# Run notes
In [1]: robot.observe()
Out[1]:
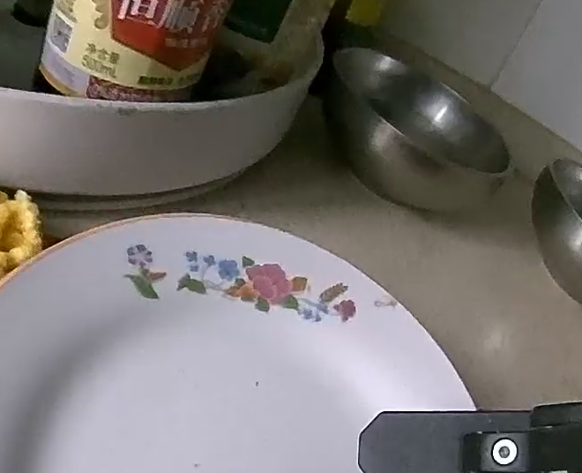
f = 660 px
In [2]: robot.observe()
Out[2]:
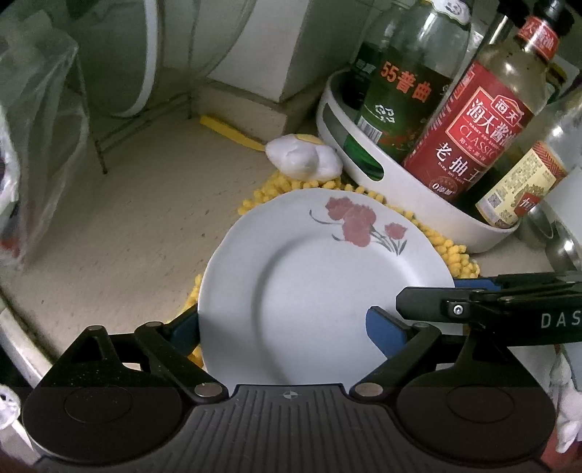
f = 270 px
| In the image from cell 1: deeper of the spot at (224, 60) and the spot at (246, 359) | spot at (224, 60) |
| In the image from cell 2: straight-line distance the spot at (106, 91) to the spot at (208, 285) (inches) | 7.7 |
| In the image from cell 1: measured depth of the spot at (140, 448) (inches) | 6.2 |
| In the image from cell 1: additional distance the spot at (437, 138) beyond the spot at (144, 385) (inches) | 8.5 |
